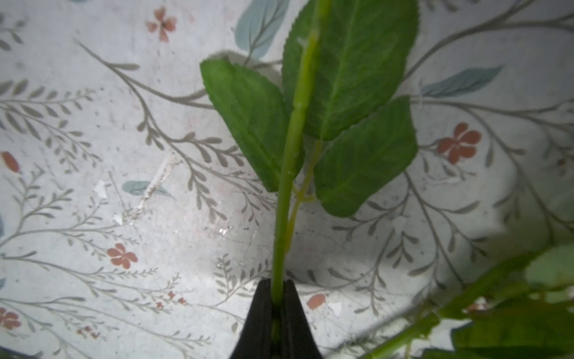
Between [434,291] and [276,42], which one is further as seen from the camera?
[434,291]

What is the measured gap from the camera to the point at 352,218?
0.095m

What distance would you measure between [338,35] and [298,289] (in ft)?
0.358

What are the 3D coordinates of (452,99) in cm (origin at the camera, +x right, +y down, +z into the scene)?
(7.0, -2.9, 8.1)

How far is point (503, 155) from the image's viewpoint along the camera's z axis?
0.086m

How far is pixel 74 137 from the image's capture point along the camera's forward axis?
0.092 m

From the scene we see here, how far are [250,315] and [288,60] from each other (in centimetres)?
8.5

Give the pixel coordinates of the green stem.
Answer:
(292, 140)

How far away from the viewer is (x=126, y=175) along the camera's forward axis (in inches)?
3.76

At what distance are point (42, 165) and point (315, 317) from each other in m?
0.156

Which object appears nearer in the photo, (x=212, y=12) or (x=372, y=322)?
(x=212, y=12)

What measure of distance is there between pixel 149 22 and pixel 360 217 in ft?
0.385

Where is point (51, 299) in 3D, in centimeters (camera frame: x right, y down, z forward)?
(-13.3, 6.8, 11.8)

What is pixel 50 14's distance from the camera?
3.13 inches

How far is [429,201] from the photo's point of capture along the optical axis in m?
0.092

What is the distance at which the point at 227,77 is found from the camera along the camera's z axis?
74 mm

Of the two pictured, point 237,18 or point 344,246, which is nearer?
point 237,18

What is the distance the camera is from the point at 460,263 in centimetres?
10.0
